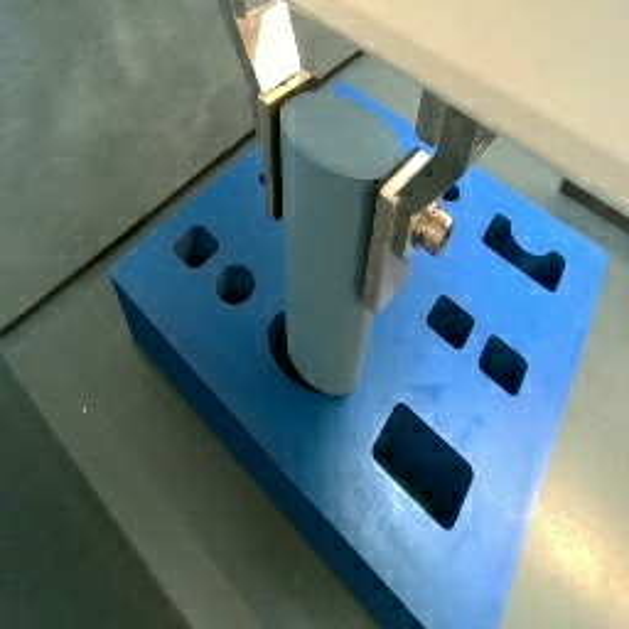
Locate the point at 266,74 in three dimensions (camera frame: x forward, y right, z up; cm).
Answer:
(12.6, -1.3, 6.0)

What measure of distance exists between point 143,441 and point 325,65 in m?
0.347

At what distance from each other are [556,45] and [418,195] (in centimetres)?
4.8

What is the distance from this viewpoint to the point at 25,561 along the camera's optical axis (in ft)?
0.640

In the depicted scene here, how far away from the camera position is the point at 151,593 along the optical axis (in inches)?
7.58

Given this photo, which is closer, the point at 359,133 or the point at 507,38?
the point at 507,38

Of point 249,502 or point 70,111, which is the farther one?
point 70,111

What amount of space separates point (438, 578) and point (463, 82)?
147 millimetres

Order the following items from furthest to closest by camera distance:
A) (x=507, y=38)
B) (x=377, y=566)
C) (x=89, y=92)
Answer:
(x=89, y=92)
(x=377, y=566)
(x=507, y=38)

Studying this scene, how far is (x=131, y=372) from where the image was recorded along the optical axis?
0.811 feet

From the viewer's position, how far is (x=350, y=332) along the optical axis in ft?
0.512

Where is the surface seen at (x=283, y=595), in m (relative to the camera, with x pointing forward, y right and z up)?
(0.196, -0.012, -0.107)

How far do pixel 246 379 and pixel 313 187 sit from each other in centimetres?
9.9

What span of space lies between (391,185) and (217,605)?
17.4 cm

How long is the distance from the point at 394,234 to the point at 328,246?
0.075ft

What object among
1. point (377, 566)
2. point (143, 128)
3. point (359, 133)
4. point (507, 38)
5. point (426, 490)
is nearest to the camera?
point (507, 38)

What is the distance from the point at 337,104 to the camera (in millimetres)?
128

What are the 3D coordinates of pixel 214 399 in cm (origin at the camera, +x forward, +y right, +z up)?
(19.6, -4.7, -3.1)

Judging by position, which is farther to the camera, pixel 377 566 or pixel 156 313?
pixel 156 313

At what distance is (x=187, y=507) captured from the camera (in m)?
0.212

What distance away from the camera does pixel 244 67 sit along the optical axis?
0.126 metres

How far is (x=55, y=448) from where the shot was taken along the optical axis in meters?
0.221

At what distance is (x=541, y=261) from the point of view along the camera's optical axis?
0.260 m
